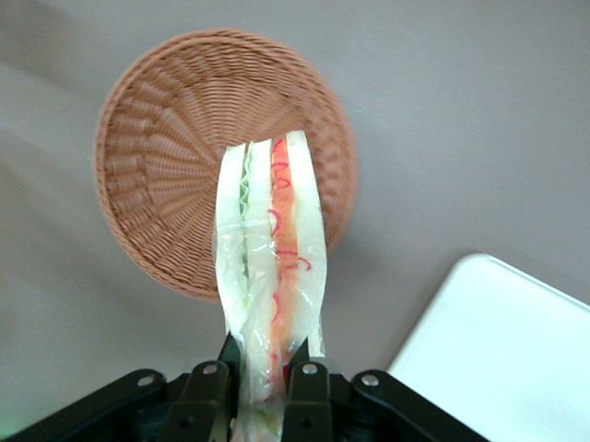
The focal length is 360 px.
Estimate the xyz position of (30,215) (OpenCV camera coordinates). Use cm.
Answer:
(-36.1, -1.3, 48.1)

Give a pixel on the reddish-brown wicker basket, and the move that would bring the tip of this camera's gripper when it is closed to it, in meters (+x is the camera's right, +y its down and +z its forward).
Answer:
[167,184], offset (-0.148, -0.103, 0.276)

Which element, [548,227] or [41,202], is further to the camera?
[41,202]

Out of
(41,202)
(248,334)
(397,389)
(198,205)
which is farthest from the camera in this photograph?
(41,202)

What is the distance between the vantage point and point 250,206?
0.162m

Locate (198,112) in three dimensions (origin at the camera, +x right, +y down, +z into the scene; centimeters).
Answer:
(-11.5, -13.2, 41.6)

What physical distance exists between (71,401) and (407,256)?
53.1 cm

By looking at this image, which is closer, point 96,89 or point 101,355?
point 96,89

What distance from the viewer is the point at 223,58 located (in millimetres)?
380

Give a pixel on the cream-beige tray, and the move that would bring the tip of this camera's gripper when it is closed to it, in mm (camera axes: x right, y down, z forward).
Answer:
(507, 360), offset (272, 115, 276)

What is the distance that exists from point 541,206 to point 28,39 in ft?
2.107

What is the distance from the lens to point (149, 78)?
1.261ft

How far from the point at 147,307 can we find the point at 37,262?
0.548 ft

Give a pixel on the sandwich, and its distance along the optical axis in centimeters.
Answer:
(269, 250), 15.0 centimeters

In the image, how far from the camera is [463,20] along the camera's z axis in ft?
1.246

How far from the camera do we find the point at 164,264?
425 mm

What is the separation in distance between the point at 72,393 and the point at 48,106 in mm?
409

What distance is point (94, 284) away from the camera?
1.605 ft

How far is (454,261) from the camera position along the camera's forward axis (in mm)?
428

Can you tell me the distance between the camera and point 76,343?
20.09 inches
